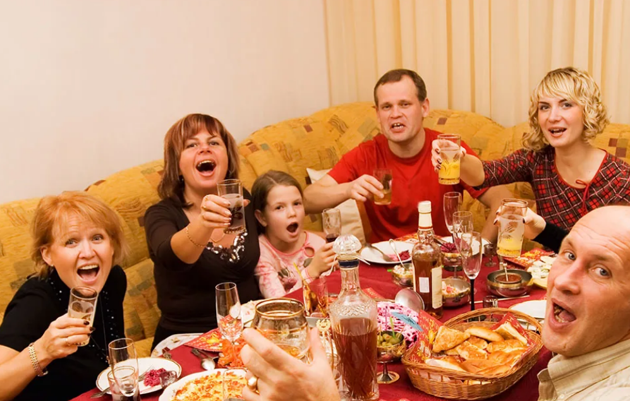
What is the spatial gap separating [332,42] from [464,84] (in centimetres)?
101

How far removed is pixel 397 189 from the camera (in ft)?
10.2

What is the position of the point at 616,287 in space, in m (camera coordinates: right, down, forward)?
(0.59, 0.17, 1.20)

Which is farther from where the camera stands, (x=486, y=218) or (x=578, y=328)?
(x=486, y=218)

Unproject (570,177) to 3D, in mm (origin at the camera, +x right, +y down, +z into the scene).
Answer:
(1121, -100, 2689)

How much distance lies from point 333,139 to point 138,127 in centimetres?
125

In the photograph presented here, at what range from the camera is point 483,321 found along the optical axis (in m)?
1.65

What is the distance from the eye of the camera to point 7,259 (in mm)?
2430

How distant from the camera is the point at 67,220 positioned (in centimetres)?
197

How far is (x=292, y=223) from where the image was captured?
2.68m

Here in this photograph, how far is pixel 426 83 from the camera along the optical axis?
3900 mm

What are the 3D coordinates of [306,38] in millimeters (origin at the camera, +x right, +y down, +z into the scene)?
(-56, -1100, 4164)

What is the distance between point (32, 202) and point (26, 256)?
246 mm

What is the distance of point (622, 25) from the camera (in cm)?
310

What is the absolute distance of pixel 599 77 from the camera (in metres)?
3.21

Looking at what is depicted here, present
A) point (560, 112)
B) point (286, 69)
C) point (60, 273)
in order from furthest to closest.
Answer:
point (286, 69) > point (560, 112) > point (60, 273)

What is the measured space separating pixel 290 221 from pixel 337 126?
140 cm

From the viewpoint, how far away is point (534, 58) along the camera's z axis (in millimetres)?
3467

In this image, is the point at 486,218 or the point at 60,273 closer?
the point at 60,273

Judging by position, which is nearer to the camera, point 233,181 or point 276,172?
point 233,181

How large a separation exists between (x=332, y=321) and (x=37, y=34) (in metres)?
2.16

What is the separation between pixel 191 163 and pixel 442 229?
1.30 m

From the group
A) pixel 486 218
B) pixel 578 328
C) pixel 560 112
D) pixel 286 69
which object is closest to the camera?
pixel 578 328
